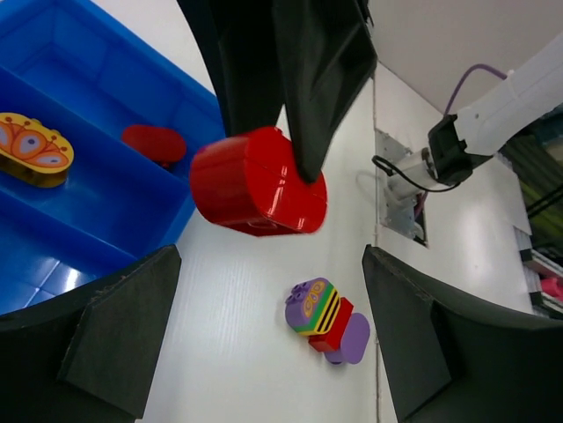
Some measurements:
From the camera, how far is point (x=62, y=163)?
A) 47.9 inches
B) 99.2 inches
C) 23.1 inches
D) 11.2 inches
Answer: D
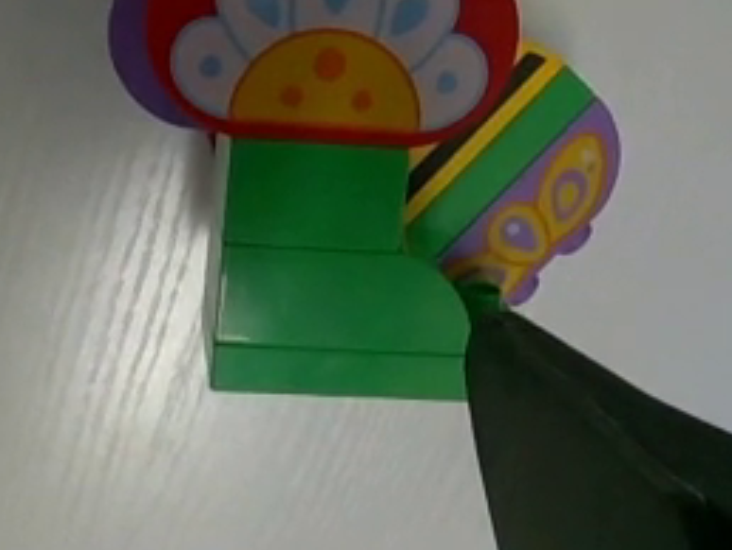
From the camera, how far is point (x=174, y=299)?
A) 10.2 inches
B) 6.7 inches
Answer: A
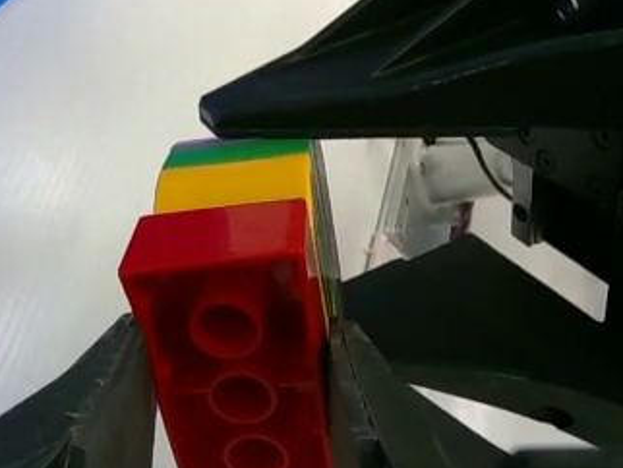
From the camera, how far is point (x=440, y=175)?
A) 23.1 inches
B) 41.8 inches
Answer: A
